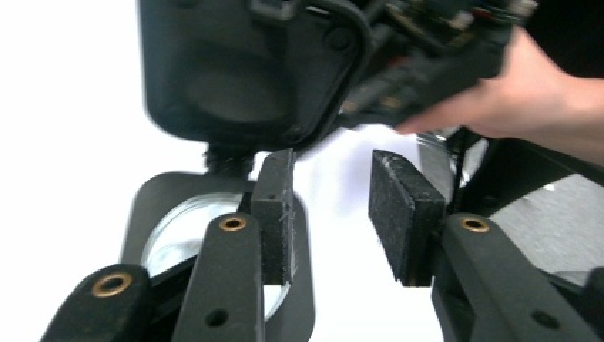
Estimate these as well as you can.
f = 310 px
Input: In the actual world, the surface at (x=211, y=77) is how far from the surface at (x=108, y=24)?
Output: 9.2in
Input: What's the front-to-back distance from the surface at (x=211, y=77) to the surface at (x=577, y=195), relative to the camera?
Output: 48.9in
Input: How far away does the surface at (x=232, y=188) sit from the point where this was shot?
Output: 5.4in
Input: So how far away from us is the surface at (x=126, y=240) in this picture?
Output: 4.5in
